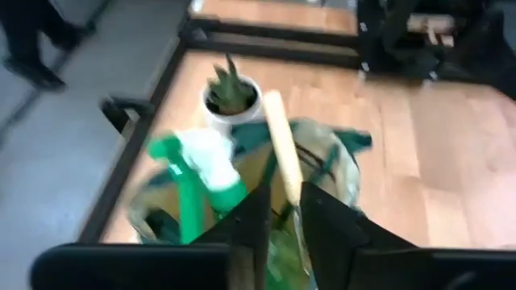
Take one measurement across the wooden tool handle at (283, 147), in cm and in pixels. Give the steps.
Physical size ~ 1.6 cm
Edges: (275, 150), (294, 145)
Apparent size = sqrt((294 - 275)**2 + (150 - 145)**2) = 20 px
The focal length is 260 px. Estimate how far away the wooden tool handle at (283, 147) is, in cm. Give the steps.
Depth = focal length * physical size / apparent size = 260 * 1.6 / 20 = 20.8 cm
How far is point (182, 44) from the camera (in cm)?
44.6
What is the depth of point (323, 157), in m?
0.221
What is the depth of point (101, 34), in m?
1.713
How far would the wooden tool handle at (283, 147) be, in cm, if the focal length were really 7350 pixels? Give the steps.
Depth = focal length * physical size / apparent size = 7350 * 1.6 / 20 = 588.0 cm
